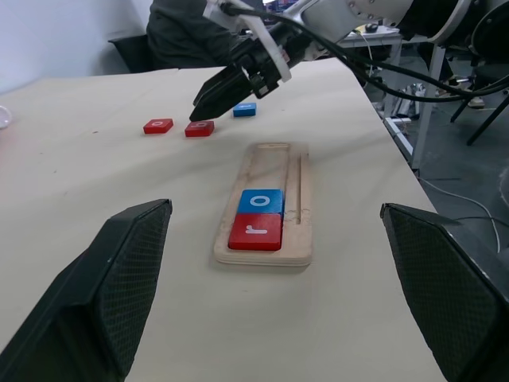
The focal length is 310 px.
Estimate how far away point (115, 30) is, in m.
1.023
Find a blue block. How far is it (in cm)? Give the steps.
Pixel: (255, 200)
Edges: (240, 200), (283, 202)
Apparent span = √((283 - 240)² + (202 - 200)²) = 43 px
True span ≈ 2.9 cm
Distance from the camera = focal length × true span / apparent span = 310 × 2.9 / 43 = 20.9 cm
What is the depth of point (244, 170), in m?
0.264
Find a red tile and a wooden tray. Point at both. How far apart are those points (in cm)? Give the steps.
Red tile: pixel (255, 231), depth ≈ 18.8 cm
Wooden tray: pixel (273, 165), depth ≈ 26.8 cm
Offset across the image ≈ 4.9 cm
Depth offset = 26.8 - 18.8 = 8.0 cm
Distance = √(offset across the image² + depth offset²) = √(4.9² + 8.0²) = 9.4 cm
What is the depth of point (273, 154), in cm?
28.1
